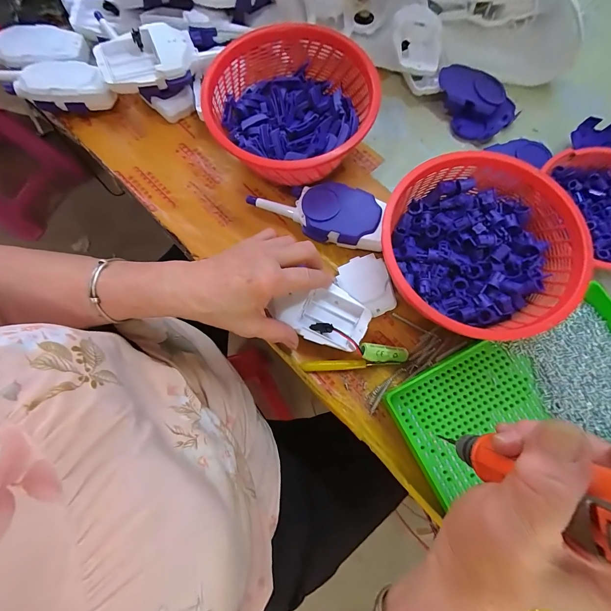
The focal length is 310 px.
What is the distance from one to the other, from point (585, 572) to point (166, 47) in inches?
21.39

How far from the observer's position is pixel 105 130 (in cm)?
39.6

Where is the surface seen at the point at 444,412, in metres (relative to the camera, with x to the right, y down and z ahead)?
(0.138, 0.107, 0.304)

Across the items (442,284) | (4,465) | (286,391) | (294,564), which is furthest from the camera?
(286,391)

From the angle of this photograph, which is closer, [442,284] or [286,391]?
[442,284]

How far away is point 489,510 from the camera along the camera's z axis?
0.14 metres

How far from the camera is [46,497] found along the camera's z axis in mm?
154

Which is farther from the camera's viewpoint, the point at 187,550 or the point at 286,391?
the point at 286,391

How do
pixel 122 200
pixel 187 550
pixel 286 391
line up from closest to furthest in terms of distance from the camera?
pixel 187 550 → pixel 286 391 → pixel 122 200

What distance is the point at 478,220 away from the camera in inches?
12.43

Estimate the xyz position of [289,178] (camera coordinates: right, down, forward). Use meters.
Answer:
(-0.018, -0.140, 0.338)

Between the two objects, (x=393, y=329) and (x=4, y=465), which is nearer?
(x=4, y=465)

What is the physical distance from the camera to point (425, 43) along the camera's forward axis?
391mm

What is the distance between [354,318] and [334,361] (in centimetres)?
5.0

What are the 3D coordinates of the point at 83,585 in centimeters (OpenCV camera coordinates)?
(-10.3, 13.0, 14.3)

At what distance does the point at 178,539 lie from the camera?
0.17m

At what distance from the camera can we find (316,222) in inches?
13.22

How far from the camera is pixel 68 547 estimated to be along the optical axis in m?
0.15

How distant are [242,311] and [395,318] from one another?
17.1 cm

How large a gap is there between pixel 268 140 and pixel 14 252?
27.4 centimetres

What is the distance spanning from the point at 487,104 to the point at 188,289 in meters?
0.42

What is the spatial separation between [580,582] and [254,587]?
10.43 inches

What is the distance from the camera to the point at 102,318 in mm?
282
